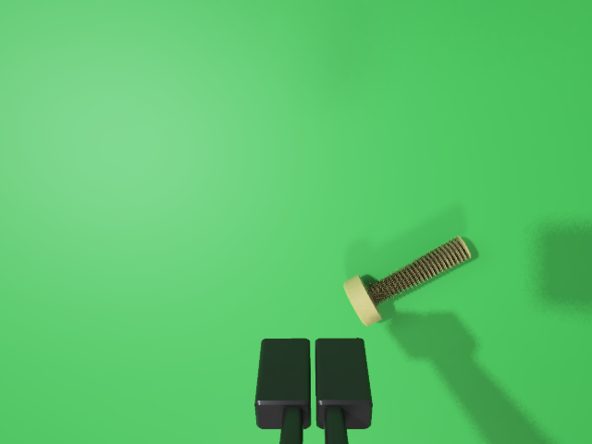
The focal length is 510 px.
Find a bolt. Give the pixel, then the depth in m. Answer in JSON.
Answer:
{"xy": [406, 277], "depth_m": 0.153}

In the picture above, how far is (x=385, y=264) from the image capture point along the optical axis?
0.163m

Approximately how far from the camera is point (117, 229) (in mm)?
170

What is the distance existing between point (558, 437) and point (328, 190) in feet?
0.349

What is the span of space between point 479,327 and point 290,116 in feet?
0.294

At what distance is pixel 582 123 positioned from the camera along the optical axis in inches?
6.14

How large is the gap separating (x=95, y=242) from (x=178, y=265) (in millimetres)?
29

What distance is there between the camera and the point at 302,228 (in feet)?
0.541

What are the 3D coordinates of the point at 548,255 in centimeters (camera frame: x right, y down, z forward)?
(7.8, 1.0, 15.9)

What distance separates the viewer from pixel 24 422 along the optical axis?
177 mm

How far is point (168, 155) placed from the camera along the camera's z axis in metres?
0.167

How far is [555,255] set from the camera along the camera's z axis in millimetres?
159

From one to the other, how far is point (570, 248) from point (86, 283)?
0.156 metres

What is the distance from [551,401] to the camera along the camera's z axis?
0.161 metres

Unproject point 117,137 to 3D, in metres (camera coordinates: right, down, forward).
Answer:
(-0.059, -0.028, 0.169)
